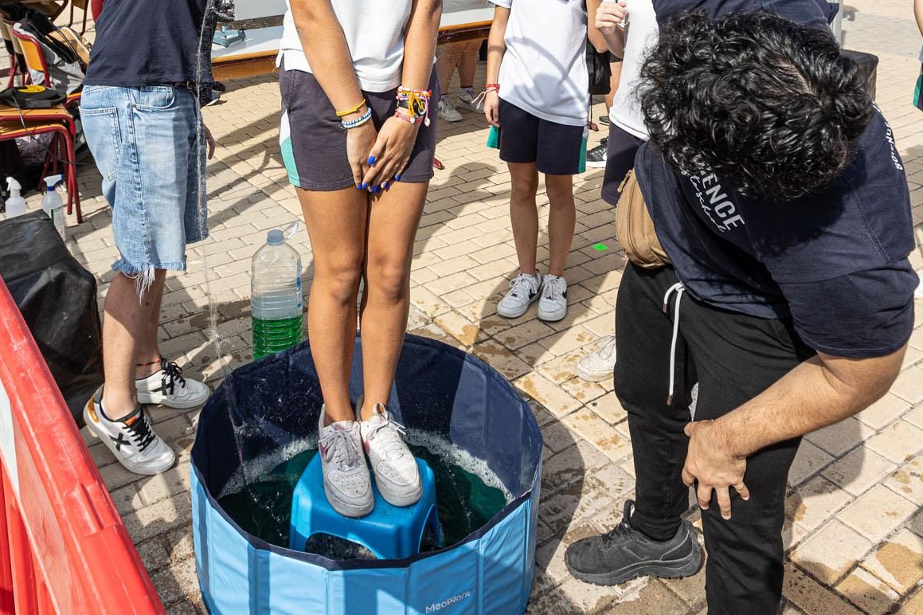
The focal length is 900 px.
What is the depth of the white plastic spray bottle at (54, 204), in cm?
452.7
